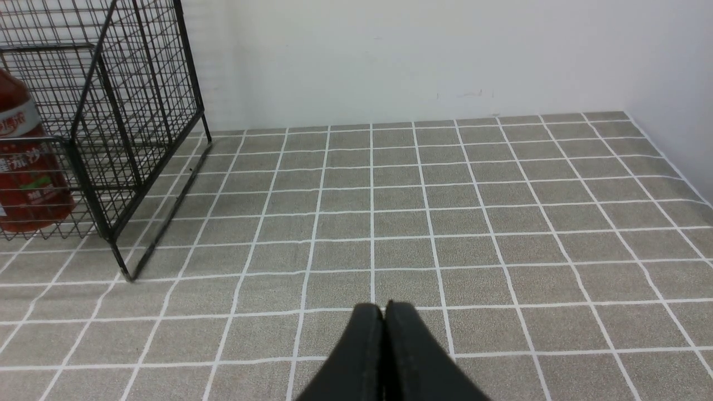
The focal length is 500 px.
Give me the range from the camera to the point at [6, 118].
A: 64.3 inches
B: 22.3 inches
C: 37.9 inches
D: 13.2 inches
D
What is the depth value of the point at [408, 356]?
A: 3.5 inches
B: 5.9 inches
A
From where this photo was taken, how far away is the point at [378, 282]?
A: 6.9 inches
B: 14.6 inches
B
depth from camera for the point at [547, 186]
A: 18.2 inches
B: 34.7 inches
A
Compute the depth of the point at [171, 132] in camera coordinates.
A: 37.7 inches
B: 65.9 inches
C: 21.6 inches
C
